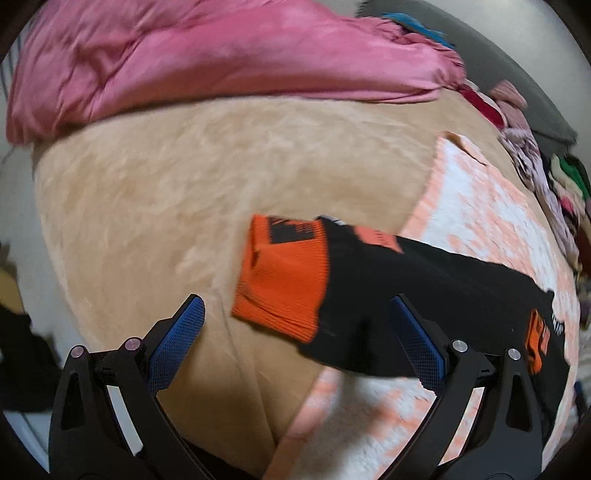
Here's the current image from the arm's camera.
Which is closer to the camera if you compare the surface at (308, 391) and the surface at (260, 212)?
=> surface at (308, 391)
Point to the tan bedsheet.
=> (185, 185)
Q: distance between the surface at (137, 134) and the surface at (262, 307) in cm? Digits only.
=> 24.9
